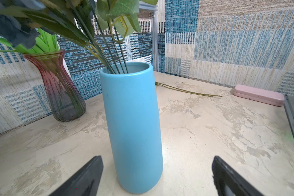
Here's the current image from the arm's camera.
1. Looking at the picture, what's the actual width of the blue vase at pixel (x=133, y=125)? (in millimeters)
78 mm
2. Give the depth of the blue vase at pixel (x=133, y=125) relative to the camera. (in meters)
0.154 m
